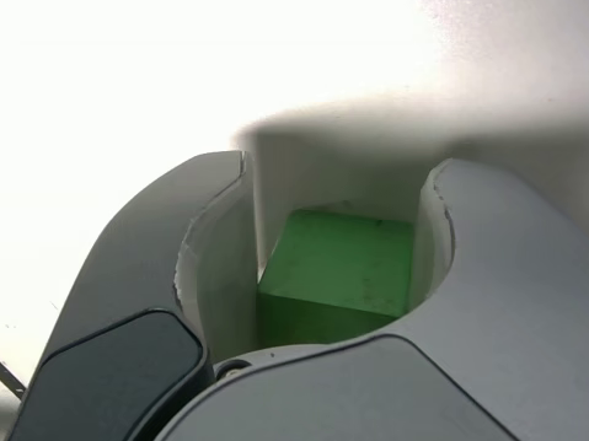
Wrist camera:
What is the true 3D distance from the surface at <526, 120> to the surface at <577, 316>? 7.4 centimeters
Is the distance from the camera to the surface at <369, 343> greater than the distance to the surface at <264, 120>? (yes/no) No
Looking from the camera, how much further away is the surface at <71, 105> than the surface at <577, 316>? 9.1 centimeters
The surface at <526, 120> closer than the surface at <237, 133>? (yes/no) Yes
